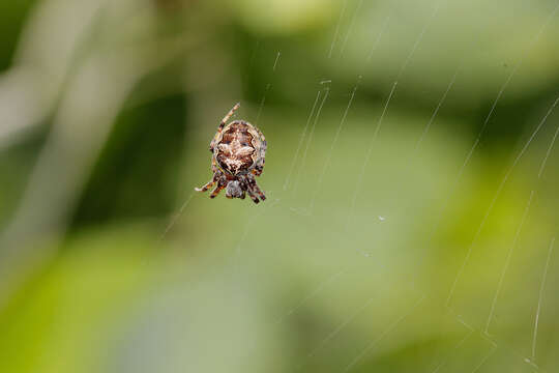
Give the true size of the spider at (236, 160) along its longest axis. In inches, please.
0.6 in
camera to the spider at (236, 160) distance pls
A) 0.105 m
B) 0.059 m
A
